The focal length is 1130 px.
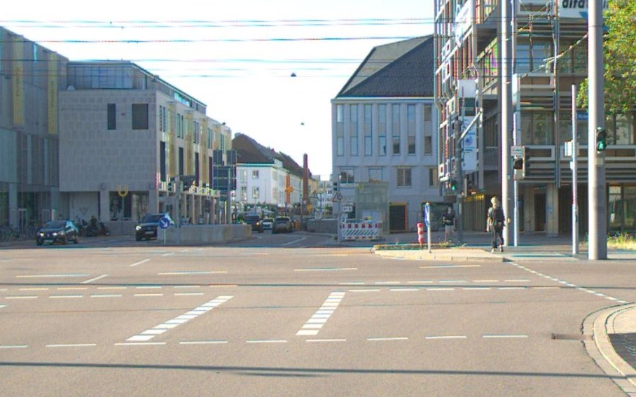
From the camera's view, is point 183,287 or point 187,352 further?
point 183,287

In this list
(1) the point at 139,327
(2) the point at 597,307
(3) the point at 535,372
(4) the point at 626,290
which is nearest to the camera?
(3) the point at 535,372

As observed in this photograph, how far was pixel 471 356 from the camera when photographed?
11400 millimetres

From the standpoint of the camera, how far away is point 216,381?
10025 millimetres

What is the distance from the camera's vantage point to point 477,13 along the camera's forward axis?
6658 centimetres

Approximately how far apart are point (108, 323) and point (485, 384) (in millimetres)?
6905

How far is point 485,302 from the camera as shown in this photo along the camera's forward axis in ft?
58.6

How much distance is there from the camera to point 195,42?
37.1m

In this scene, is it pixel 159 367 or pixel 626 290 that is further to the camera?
pixel 626 290

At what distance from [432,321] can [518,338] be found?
2.01 m

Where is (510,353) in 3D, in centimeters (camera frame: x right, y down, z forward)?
(201, 155, 1172)

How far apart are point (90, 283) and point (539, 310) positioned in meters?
10.3

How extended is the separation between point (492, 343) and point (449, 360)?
57.7 inches

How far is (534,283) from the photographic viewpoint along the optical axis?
21760 millimetres

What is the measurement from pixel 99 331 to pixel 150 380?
417cm

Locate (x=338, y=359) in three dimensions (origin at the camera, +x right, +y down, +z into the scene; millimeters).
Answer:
(209, 1526, 11293)

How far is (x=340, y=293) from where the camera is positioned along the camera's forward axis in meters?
19.8

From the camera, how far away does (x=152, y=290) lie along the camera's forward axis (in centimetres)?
2111

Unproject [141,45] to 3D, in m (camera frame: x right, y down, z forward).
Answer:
(-5.60, -4.69, 37.29)

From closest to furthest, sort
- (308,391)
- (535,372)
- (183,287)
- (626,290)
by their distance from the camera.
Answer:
(308,391)
(535,372)
(626,290)
(183,287)

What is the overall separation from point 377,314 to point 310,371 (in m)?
5.42

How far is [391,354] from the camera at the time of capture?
38.0 feet
